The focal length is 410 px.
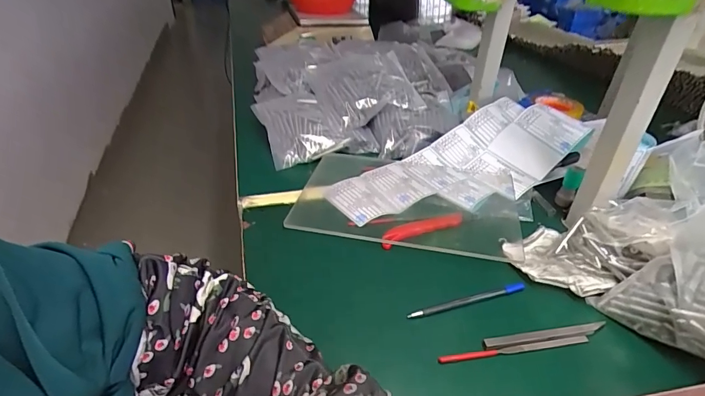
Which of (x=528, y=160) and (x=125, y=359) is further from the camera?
(x=528, y=160)

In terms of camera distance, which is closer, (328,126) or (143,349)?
(143,349)

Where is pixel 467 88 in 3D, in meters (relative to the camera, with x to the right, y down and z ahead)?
(0.222, -0.212, 0.791)

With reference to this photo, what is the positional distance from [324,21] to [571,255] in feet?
3.407

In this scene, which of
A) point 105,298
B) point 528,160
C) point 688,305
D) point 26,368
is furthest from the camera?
point 528,160

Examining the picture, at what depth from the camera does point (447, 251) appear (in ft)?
1.634

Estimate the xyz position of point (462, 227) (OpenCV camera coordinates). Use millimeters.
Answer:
(145, 39, 536)

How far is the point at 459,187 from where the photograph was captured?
1.994ft

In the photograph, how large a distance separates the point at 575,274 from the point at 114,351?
45.6 cm

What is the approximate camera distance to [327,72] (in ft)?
2.666

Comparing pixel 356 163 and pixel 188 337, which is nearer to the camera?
pixel 188 337

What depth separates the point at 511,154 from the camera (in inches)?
26.27

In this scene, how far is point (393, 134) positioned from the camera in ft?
2.352

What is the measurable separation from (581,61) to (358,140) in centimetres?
93.0

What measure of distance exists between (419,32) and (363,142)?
1134 mm

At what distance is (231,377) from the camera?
27.2 centimetres

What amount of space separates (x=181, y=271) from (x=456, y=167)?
1.546ft

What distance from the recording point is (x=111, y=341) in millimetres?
235

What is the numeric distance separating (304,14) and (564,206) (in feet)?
3.469

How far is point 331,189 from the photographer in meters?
0.610

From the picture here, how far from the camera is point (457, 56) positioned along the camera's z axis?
1225mm

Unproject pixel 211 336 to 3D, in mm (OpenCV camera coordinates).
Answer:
(-98, 96, 284)

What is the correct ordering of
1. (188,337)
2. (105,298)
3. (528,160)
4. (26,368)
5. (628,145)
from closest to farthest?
(26,368) → (105,298) → (188,337) → (628,145) → (528,160)
